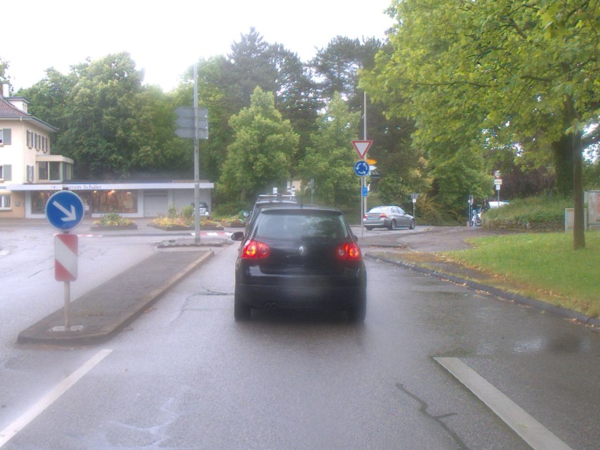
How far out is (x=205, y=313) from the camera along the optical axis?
35.6 ft

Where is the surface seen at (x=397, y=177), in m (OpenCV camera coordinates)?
(9.13, -4.31, 73.32)

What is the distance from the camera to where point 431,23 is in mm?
18374

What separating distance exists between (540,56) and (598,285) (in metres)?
6.80

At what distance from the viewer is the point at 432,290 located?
1404 centimetres

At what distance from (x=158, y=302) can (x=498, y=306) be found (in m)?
5.22

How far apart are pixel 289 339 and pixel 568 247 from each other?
13.2 metres

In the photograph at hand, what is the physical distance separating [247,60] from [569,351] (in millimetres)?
68369

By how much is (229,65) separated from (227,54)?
3.37ft

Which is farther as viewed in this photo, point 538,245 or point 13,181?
point 13,181

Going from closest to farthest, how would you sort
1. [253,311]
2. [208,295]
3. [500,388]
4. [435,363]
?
[500,388], [435,363], [253,311], [208,295]

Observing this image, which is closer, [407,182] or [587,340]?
[587,340]

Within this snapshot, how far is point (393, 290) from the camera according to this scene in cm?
1408

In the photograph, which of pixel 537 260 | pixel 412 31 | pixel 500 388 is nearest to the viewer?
pixel 500 388

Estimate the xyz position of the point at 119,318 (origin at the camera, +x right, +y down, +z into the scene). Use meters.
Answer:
(-2.19, 1.08, 9.43)

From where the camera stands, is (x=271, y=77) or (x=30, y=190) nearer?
(x=30, y=190)

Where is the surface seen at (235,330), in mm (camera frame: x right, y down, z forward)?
(-779, 1209, 9417)

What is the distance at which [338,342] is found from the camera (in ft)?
29.8

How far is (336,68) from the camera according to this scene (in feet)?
251

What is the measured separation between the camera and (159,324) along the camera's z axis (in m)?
9.67

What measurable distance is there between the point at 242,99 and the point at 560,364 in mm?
65668

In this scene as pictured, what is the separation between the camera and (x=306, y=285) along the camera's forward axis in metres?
9.53

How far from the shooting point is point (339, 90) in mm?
75257
